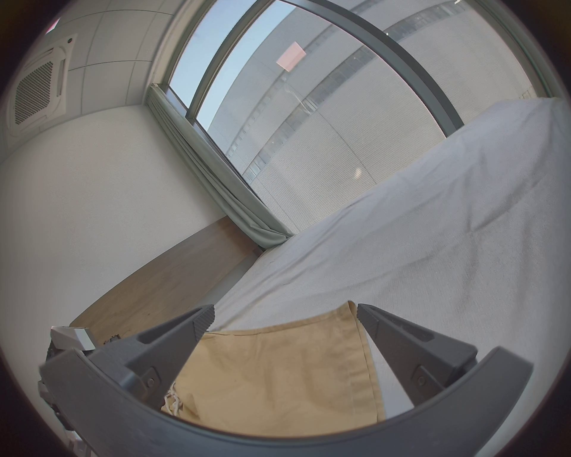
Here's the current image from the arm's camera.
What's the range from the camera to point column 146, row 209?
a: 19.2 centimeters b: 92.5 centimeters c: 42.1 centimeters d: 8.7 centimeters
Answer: b
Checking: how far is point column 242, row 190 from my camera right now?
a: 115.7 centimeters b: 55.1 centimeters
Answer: a
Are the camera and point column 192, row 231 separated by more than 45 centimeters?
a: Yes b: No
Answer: a
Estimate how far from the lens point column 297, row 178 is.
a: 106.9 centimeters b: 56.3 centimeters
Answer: a
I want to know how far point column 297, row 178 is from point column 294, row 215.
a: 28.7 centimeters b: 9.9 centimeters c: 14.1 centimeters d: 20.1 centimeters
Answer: a
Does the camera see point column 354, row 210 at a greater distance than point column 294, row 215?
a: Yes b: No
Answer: b
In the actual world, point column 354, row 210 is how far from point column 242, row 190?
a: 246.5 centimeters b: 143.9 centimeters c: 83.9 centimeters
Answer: c
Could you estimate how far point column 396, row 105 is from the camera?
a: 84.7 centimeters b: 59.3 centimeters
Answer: b
